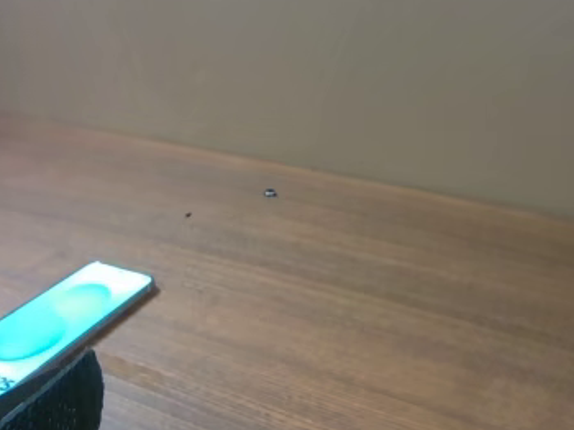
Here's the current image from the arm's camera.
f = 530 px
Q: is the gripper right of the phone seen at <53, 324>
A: Yep.
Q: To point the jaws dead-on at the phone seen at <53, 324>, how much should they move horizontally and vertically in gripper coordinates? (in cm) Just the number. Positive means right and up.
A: (-22.1, -17.3)
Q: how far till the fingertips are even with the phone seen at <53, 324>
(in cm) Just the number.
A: 23.1
